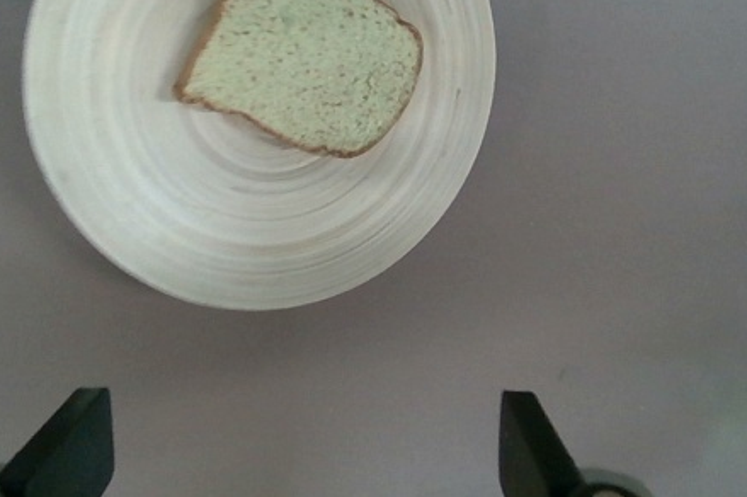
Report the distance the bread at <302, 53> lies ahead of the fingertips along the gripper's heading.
Roughly 26.1 centimetres.
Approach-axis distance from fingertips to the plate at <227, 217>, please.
Roughly 28.3 centimetres.
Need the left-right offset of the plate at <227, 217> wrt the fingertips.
7.1 centimetres to the left.
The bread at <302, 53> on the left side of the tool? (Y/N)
Y.
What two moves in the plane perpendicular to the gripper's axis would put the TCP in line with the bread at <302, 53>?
1.9 centimetres to the left, 12.0 centimetres up.
